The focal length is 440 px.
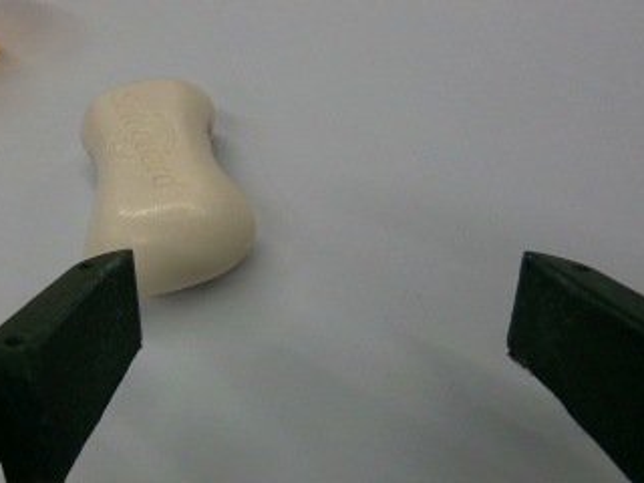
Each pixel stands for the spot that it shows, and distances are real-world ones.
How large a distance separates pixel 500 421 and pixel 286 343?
59 mm

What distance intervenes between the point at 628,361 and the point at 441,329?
0.062 m

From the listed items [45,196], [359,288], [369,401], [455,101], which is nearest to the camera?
[369,401]

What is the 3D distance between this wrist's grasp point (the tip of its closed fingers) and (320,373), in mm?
31

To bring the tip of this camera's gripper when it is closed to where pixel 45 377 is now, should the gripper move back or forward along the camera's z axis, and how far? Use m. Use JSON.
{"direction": "back", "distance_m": 0.055}

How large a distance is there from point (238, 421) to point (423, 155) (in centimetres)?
12.0

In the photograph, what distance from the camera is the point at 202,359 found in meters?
0.123

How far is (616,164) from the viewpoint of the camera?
0.174 meters

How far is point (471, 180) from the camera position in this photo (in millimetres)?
168

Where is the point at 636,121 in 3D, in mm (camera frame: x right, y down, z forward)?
(129, -49, 190)

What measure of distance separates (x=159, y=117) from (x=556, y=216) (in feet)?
0.460

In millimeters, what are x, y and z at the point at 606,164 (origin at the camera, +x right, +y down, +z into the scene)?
(107, -29, 174)

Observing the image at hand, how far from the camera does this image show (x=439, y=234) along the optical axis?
152mm

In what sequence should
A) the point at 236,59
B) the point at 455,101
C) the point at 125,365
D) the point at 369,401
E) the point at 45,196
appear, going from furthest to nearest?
1. the point at 236,59
2. the point at 455,101
3. the point at 45,196
4. the point at 369,401
5. the point at 125,365

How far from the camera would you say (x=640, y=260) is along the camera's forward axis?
0.147 meters

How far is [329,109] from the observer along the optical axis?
0.640 ft

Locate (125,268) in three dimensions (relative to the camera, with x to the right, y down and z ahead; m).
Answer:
(-0.038, 0.005, 0.081)

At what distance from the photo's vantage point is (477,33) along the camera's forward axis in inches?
9.25

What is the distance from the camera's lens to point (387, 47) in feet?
0.747

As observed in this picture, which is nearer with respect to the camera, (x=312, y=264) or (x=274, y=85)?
(x=312, y=264)

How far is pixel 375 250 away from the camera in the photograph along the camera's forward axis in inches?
5.82

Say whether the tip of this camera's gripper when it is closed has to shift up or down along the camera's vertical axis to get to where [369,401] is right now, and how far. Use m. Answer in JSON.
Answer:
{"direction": "down", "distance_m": 0.036}

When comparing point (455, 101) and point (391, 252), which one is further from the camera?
point (455, 101)

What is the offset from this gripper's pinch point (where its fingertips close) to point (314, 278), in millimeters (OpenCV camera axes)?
(-2, 5, 28)

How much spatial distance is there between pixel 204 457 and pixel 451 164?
0.133m

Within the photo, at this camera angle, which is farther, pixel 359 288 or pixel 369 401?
pixel 359 288

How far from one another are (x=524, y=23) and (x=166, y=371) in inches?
9.71
